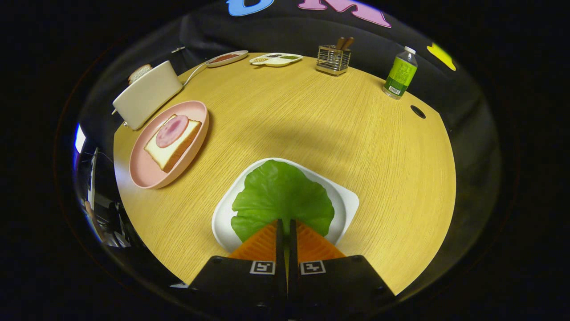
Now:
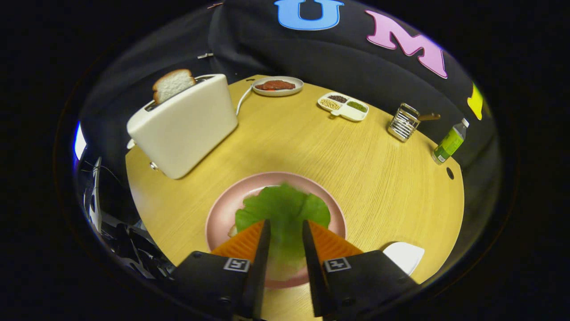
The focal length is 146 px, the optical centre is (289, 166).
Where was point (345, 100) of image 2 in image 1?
[279, 55]
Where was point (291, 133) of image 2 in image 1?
[215, 86]
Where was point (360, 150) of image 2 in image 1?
[268, 84]
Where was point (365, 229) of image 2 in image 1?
[239, 142]
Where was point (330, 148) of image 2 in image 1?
[238, 88]
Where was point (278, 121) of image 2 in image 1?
[211, 81]
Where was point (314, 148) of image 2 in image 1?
[225, 91]
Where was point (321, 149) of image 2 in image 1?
[230, 90]
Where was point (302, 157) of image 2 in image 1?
[212, 98]
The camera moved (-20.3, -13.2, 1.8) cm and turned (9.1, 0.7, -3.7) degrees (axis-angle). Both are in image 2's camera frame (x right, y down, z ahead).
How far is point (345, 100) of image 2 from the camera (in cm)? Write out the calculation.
In image 1: (279, 55)
Lens distortion: too large to triangulate
Depth: about 42.7 cm
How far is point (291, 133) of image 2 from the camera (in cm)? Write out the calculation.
In image 1: (215, 86)
Lens distortion: too large to triangulate
Depth: about 33.2 cm
